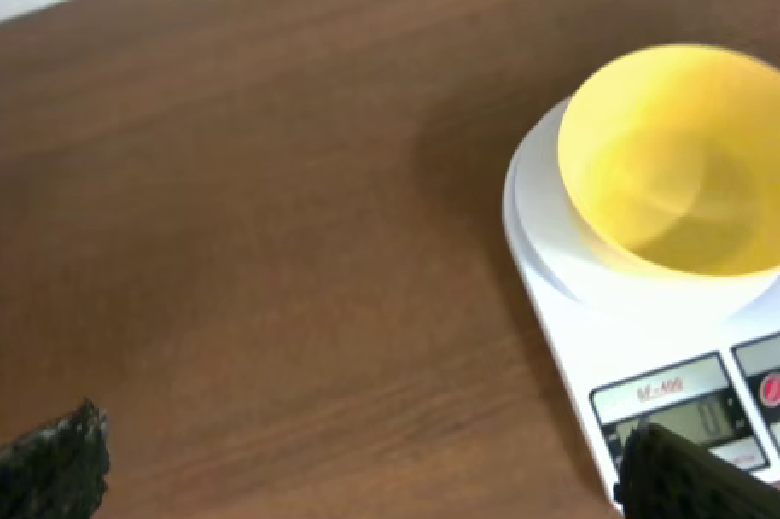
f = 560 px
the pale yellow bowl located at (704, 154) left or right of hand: right
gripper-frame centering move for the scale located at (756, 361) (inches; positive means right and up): 7.4, -3.7
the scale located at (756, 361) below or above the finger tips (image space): above
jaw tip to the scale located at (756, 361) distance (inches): 10.1
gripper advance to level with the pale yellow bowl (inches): 8.3
